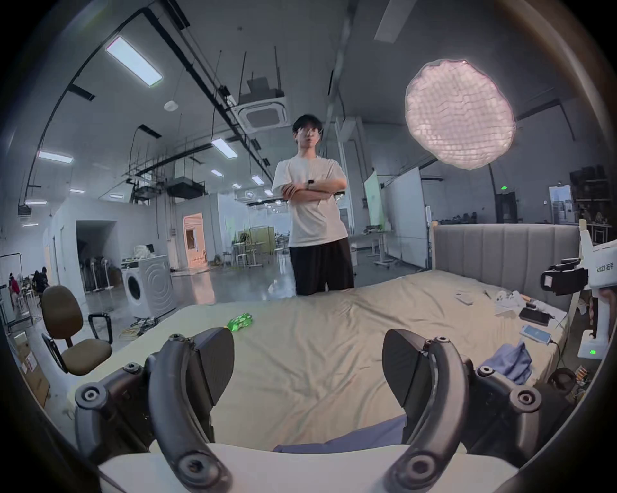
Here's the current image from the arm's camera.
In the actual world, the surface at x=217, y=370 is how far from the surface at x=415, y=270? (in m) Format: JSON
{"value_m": 3.48}

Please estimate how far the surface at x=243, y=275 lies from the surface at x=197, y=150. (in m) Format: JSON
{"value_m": 3.89}

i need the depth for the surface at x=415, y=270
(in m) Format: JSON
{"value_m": 2.92}

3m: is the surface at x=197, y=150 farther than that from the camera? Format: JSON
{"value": true}

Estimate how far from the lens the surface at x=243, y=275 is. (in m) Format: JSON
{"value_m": 4.80}

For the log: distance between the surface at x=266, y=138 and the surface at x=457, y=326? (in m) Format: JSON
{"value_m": 7.58}

